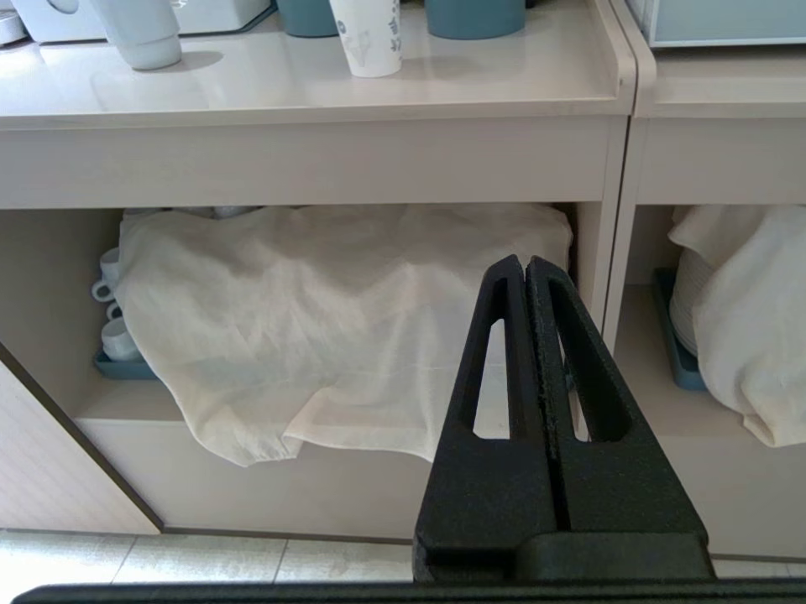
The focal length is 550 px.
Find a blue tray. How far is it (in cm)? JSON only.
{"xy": [681, 359], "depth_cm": 84.4}
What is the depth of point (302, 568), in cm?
106.1
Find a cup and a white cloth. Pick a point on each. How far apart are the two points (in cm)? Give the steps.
Cup: pixel (379, 30), depth ~ 51.6 cm
White cloth: pixel (300, 307), depth ~ 79.6 cm
Difference across the image ~ 31.2 cm
Depth difference = 79.6 - 51.6 = 28.0 cm
Total distance = sqrt(difference across the image**2 + depth difference**2) = sqrt(31.2**2 + 28.0**2) = 41.9 cm
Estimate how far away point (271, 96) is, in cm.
52.2
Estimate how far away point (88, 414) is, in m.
0.88
